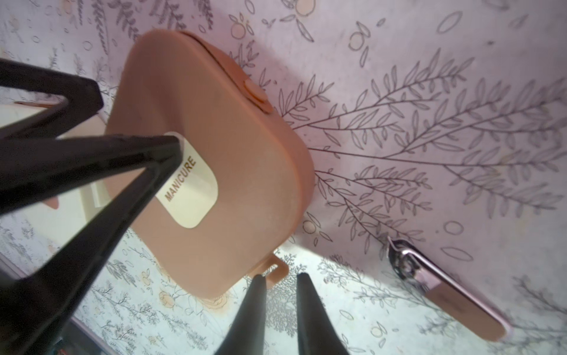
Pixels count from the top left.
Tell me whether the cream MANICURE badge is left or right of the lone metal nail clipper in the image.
Left.
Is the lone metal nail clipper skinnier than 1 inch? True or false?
True.
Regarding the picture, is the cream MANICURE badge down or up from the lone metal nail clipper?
Up.
